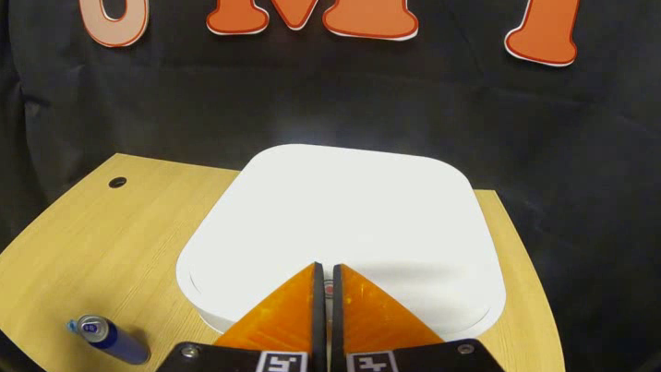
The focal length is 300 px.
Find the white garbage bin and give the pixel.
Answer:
(344, 226)

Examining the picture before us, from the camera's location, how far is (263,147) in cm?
56.4

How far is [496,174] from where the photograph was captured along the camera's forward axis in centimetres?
52.3

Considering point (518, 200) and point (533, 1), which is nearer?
point (533, 1)

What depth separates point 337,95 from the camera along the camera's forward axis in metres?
0.455

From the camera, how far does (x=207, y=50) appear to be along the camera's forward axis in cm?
42.1

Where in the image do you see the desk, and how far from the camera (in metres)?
[100,258], 0.397 metres

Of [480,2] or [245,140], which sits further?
[245,140]

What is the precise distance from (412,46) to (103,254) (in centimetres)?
65.5

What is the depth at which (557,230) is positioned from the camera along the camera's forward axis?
54.7 centimetres

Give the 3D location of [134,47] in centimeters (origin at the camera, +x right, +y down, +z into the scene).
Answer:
(-38.8, -29.2, 42.3)

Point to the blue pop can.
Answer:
(109, 339)

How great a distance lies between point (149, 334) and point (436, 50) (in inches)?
24.80

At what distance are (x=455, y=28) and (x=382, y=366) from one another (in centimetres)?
44.7

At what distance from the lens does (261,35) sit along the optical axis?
39.1 centimetres

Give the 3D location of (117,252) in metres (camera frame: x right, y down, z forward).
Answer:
(-0.376, 0.152, 0.419)

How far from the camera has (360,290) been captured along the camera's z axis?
0.127 meters

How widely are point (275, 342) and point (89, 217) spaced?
62.2cm

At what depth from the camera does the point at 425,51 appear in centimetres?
37.8
